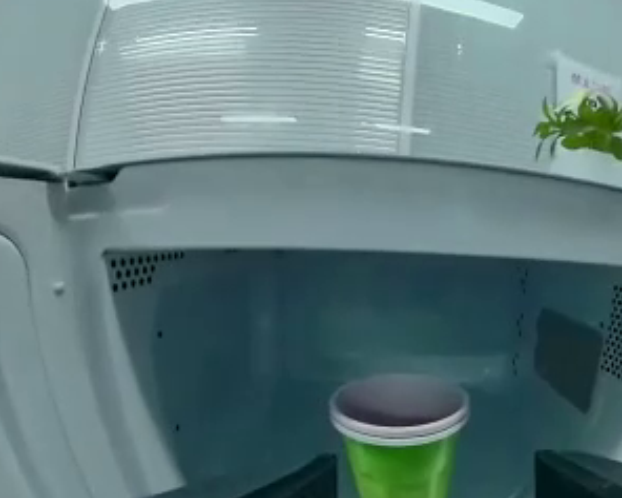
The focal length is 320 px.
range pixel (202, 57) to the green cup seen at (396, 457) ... 1239 mm.
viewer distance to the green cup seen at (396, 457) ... 135 mm.
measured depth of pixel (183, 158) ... 122 mm.
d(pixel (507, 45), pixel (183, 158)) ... 1273 mm.
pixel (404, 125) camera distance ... 966 mm.
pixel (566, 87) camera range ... 884 mm.
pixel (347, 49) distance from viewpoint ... 988 mm.
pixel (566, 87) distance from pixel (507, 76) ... 254 mm.
